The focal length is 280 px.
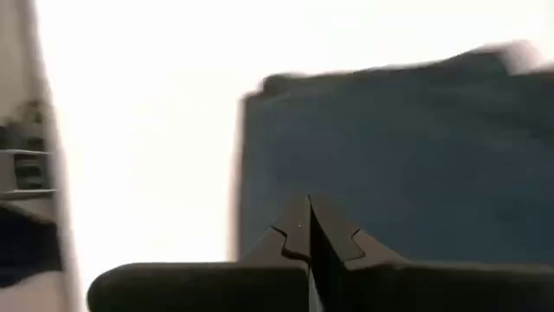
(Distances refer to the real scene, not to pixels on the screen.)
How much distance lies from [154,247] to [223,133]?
0.13m

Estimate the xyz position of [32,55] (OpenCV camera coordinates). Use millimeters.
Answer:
(-299, -125, 330)

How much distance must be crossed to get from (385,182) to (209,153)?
163mm

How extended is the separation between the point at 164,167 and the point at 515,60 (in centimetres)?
32.5

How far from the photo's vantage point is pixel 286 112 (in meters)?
0.26

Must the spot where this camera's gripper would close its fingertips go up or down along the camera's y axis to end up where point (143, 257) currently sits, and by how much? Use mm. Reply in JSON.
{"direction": "down", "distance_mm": 80}

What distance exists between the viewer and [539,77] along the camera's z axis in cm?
21.4

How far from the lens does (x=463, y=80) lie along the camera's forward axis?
0.23 metres

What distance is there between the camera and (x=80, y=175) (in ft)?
0.98

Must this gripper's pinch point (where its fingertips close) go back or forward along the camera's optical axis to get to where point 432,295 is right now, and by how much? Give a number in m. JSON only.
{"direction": "back", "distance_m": 0.076}

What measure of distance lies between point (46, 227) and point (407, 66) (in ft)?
1.32

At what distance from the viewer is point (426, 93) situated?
9.08 inches

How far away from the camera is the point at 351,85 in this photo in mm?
247

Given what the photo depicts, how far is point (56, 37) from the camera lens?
0.33 meters

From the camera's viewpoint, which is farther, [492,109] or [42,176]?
[42,176]

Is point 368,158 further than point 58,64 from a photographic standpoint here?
No

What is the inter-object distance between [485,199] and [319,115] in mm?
145

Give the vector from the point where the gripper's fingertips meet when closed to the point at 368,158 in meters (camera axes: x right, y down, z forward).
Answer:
(0.064, -0.019, 0.125)

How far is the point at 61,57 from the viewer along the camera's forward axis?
321 mm

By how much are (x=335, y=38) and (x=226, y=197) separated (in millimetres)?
181

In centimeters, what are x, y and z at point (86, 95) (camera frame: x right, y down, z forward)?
(-21.9, -7.1, 30.9)

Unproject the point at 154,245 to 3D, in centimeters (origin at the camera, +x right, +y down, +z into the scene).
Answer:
(-12.5, 8.6, 27.3)

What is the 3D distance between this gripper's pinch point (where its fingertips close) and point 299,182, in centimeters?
13.8

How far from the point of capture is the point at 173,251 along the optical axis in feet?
0.88

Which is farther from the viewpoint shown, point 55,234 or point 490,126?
point 55,234
